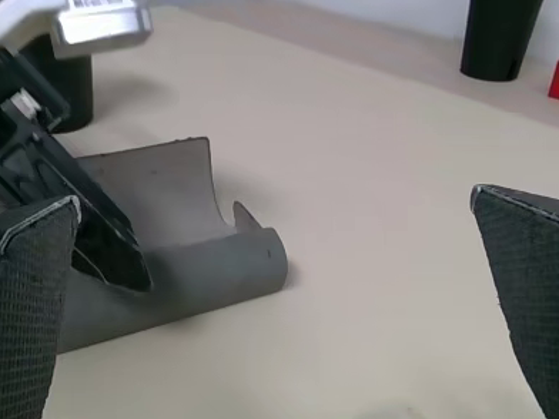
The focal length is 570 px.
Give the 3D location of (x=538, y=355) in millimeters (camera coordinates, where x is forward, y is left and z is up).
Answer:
(86, -37, -21)

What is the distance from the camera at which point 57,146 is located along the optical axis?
0.726ft

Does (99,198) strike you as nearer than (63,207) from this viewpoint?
No

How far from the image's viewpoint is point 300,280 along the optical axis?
29.7cm

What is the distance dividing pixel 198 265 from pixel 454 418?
123 millimetres

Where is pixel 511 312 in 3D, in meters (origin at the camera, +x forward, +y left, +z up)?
(0.094, -0.037, -0.016)

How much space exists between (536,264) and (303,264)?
8.87 inches

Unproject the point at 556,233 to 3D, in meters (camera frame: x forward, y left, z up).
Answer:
(0.081, -0.037, -0.003)

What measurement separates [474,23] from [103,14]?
1.683ft

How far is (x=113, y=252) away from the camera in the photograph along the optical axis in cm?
22.0

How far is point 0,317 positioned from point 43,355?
0.052 ft

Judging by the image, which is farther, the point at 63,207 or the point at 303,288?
the point at 303,288

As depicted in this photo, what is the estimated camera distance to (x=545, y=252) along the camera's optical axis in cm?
8.3

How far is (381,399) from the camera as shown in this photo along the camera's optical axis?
23.4 cm

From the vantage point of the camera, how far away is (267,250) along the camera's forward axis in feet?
0.910

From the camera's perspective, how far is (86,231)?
8.50 inches

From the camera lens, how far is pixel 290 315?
273 mm

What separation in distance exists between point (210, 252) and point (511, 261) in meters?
0.187

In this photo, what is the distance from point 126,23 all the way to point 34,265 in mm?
155

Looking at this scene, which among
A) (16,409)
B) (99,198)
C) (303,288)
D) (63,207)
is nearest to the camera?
(16,409)

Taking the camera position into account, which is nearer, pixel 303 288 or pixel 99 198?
pixel 99 198

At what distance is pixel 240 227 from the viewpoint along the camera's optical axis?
1.040 ft

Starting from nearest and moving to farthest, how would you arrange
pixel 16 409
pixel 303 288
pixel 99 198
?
pixel 16 409, pixel 99 198, pixel 303 288
